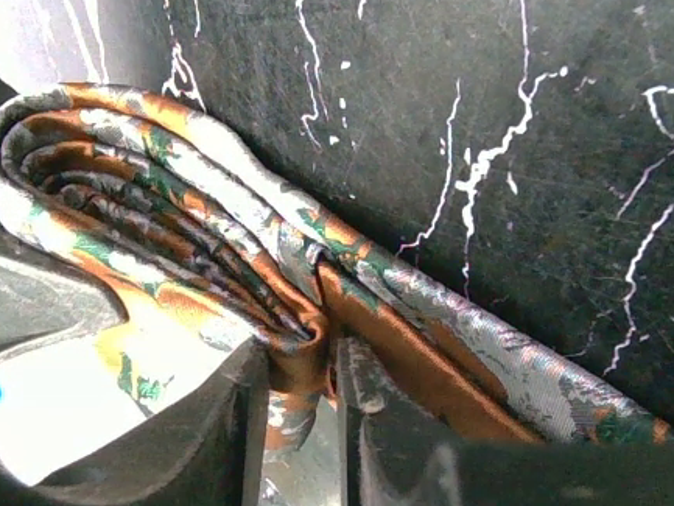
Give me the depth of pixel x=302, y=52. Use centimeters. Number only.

12.3

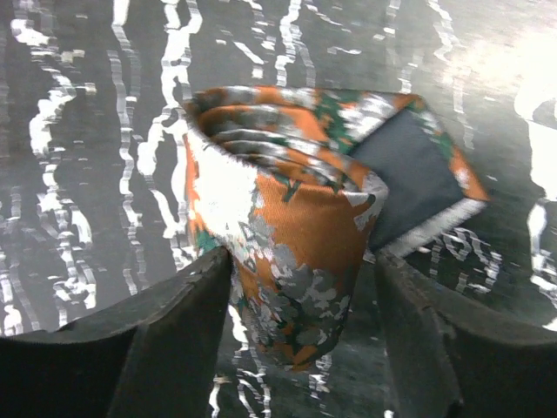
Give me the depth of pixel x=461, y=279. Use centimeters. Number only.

16.9

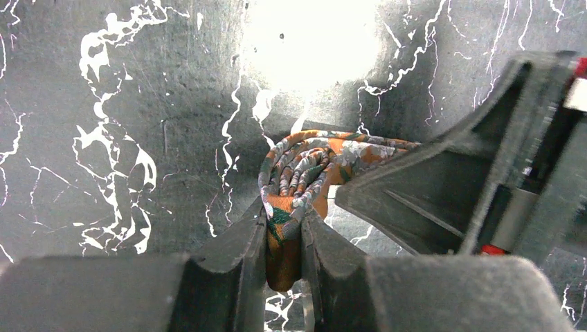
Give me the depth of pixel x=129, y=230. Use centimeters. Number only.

21.2

